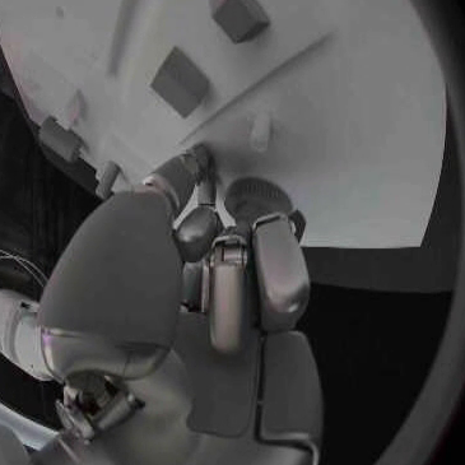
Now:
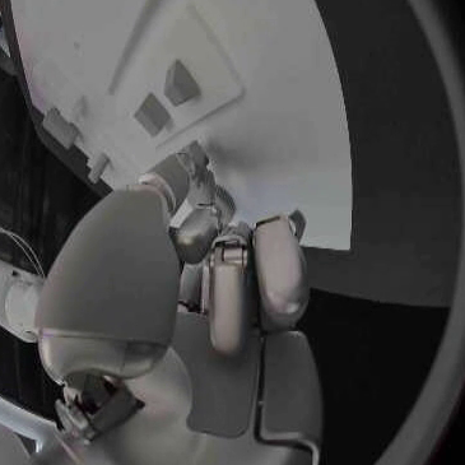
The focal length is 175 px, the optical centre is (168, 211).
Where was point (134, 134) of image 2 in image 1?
[149, 127]
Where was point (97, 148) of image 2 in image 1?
[104, 156]
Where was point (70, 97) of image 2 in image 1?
[64, 96]
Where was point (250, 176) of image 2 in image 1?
[321, 164]
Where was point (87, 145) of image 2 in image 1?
[93, 155]
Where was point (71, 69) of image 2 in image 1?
[59, 55]
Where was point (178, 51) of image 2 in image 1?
out of view
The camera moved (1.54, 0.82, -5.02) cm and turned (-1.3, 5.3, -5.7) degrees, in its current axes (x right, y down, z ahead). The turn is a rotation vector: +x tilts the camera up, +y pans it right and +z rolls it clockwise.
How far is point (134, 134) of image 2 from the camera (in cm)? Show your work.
Match in image 1: (149, 127)
Lens distortion: too large to triangulate
Depth by eye: about 18.0 cm
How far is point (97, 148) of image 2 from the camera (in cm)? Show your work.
Match in image 1: (104, 156)
Lens distortion: too large to triangulate
Depth by eye: about 27.5 cm
